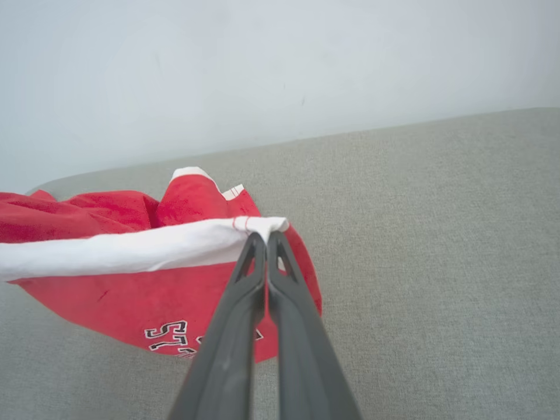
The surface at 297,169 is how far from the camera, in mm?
396
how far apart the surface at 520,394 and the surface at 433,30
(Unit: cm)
50.0
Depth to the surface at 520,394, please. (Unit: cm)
19.2
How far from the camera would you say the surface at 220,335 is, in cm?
6.2
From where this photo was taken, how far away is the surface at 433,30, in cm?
45.3
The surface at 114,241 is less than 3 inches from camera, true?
No
